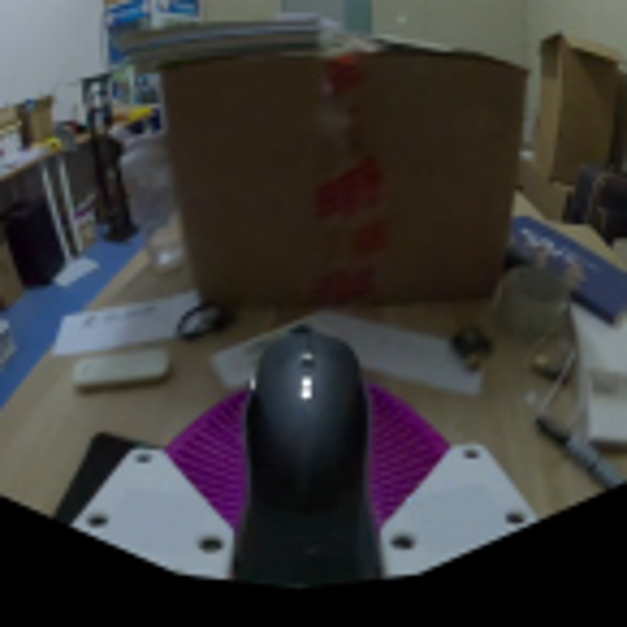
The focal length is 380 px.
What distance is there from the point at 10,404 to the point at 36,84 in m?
2.84

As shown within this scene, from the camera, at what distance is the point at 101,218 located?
2489 millimetres

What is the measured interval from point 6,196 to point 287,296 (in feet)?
8.53

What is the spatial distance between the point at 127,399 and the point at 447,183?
41.9 cm

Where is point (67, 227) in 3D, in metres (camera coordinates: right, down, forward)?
(-1.687, -0.522, 2.143)

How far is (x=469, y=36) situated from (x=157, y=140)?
341.0 centimetres

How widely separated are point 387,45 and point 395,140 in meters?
0.10

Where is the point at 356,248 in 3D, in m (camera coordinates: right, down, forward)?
(0.050, -0.074, 0.432)

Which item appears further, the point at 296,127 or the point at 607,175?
the point at 607,175

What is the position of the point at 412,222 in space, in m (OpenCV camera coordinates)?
(0.114, -0.101, 0.413)

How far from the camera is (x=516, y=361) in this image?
39.1 centimetres

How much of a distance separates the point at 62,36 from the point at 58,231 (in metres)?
1.69

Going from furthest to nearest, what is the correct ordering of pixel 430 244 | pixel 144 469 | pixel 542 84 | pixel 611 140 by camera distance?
pixel 542 84 → pixel 611 140 → pixel 430 244 → pixel 144 469

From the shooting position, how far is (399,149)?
14.18 inches

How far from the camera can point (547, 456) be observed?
0.28 metres

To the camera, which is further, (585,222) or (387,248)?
(585,222)

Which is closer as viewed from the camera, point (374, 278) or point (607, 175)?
point (374, 278)

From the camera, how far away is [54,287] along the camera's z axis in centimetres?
187.3

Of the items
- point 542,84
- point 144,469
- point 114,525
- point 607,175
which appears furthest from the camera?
point 542,84

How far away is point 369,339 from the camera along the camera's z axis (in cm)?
43.5

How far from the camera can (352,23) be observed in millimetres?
2641

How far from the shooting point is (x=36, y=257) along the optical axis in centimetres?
174.6

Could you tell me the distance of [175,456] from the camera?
10.5 centimetres
